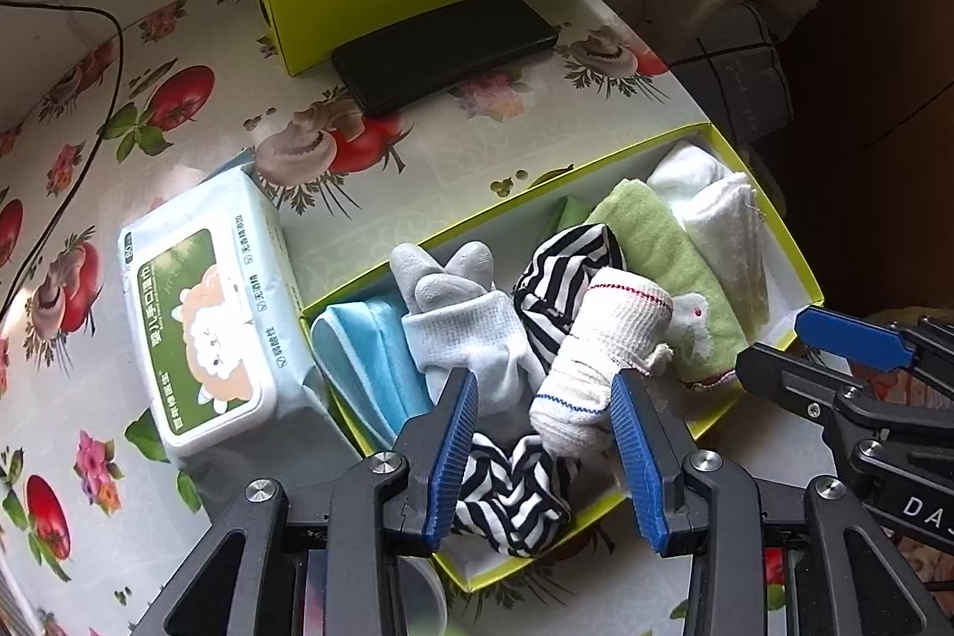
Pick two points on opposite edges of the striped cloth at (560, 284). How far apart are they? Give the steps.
Physical size ≈ 6.1 cm
Edge pixels: (526, 330), (605, 225)
Apparent size = √((605 - 526)² + (330 - 225)²) = 131 px
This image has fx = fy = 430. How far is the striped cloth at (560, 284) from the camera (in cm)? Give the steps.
Distance = focal length × physical size / apparent size = 430 × 6.1 / 131 = 20.0 cm
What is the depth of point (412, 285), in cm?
17.9
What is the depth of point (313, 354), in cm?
16.2
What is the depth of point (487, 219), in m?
0.22
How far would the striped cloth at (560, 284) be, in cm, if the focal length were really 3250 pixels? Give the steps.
Distance = focal length × physical size / apparent size = 3250 × 6.1 / 131 = 151.3 cm
